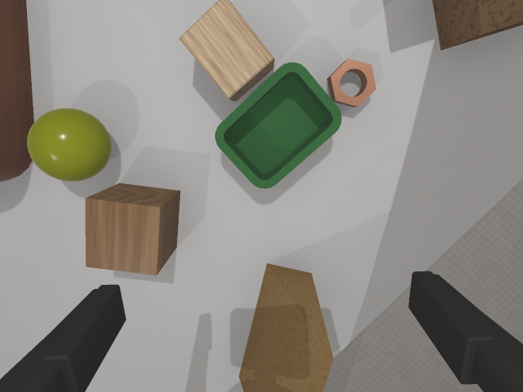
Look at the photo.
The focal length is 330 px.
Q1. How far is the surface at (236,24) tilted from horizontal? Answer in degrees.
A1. 0

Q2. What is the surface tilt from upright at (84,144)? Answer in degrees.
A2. 41

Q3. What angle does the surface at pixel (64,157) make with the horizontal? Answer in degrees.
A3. 23

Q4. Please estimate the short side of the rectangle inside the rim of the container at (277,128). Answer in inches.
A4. 1.9

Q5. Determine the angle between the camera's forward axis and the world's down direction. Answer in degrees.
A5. 14

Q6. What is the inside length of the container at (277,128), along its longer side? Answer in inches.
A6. 2.8

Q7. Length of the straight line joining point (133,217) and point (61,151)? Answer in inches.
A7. 2.6

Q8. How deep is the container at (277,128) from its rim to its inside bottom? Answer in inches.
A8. 1.2

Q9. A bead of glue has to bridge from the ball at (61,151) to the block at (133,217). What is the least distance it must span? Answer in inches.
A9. 0.5

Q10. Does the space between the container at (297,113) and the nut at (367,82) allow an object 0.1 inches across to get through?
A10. Yes

